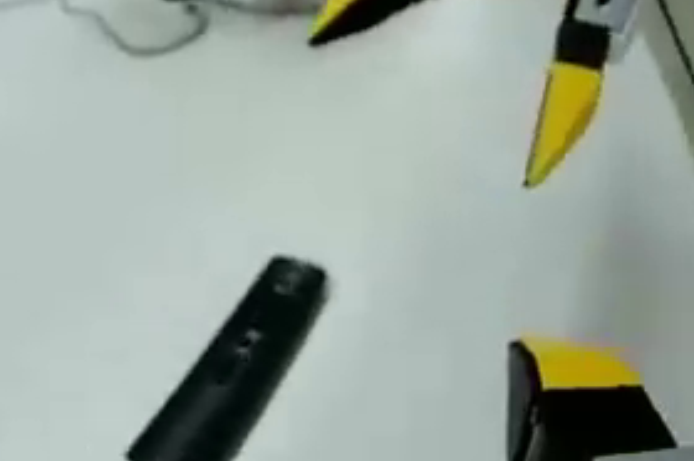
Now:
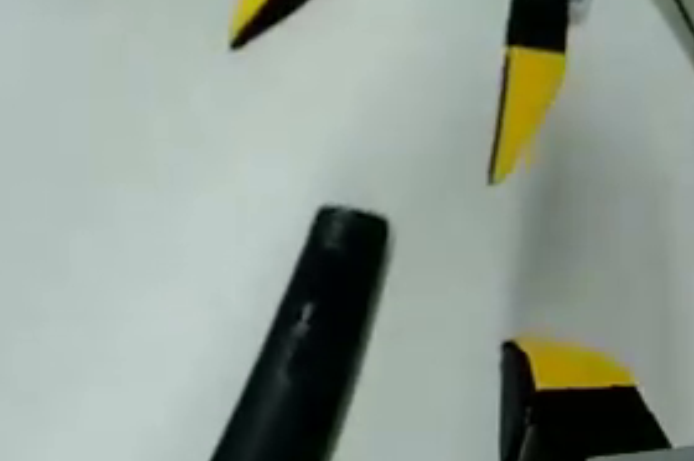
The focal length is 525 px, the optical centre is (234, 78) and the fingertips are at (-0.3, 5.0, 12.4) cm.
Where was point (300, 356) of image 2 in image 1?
[232, 370]
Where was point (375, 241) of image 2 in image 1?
[313, 288]
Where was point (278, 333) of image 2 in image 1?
[214, 353]
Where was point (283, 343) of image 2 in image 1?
[218, 360]
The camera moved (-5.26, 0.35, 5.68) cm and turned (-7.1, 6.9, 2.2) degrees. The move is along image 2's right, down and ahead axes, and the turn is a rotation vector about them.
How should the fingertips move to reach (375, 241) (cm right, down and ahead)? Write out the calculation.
Same point in image 1: (313, 288)
Lens distortion: significant, but it mostly cancels in the depth
Corrected for the turn = (313, 288) rotated by (7.1, -6.9, -2.2) degrees = (254, 212)
Disparity in x = 254 - 375 = -121 px
Pixels from centre = 254 - 234 = 20 px
Depth = (focal length × move right - pixels from centre × move ahead) / disparity = (525 × (-5.26) - 20 × 5.68) / (-121) = (-2761.5 - 113.6) / (-121) = -2875.1 / (-121) = 23.8 cm
Right of the camera ≈ 6.7 cm
Down from the camera ≈ 7.8 cm
Offset = (right, down, depth) - fingertips = (6.7, 7.8, 23.8) - (-0.3, 5.0, 12.4) = (7.0, 2.8, 11.4) cm
If I closed now, would that point be between the fingertips? no
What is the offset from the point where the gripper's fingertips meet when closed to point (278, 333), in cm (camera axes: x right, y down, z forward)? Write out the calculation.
Same point in image 1: (214, 353)
Lens distortion: significant, but it mostly cancels in the depth
Corrected for the turn = (214, 353) rotated by (7.1, -6.9, -2.2) degrees = (162, 279)
Disparity in x = 162 - 278 = -116 px
Pixels from centre = 162 - 234 = -72 px
Depth = (focal length × move right - pixels from centre × move ahead) / disparity = (525 × (-5.26) - (-72) × 5.68) / (-116) = (-2761.5 - (-408.96)) / (-116) = -2352.54 / (-116) = 20.3 cm
Right of the camera ≈ 1.9 cm
Down from the camera ≈ 10.8 cm
Offset = (right, down, depth) - fingertips = (1.9, 10.8, 20.3) - (-0.3, 5.0, 12.4) = (2.2, 5.8, 7.9) cm
If I closed now, would that point be between the fingertips? no
